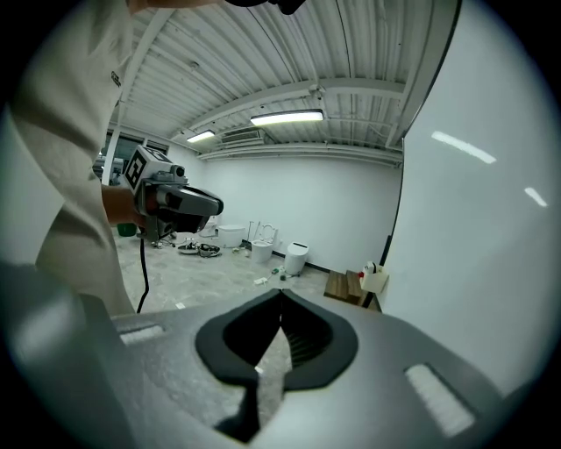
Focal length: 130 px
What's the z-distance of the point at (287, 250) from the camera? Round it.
Depth: 2.4 m.
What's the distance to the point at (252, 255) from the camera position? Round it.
That's 2.6 m.
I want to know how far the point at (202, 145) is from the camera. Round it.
It's roughly 3.6 m from the lens.
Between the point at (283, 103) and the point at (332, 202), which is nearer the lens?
Looks like the point at (283, 103).
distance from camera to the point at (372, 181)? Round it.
2.3 m or so.
